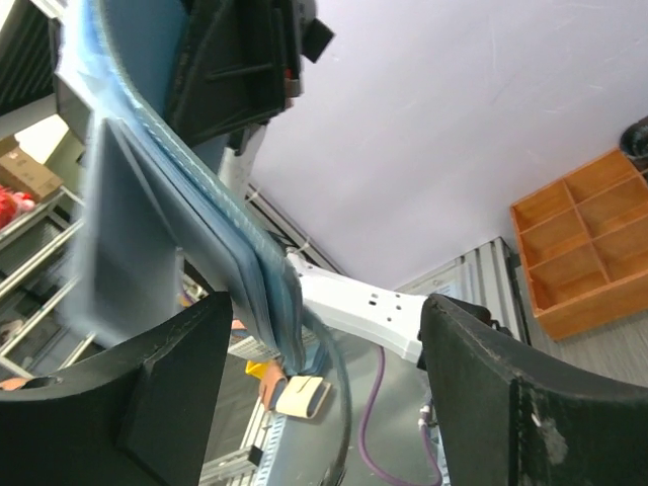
Input: Depth to the surface at (338, 279), please.
Output: About 52.1 cm
Input: What distance is the surface at (52, 252) from the camera at?
Output: About 381.3 cm
Input: Say the depth of the surface at (99, 440).
Output: About 6.7 cm
Input: Compute the norm of the vector from the surface at (177, 55) to the surface at (338, 279).
Output: About 37.5 cm
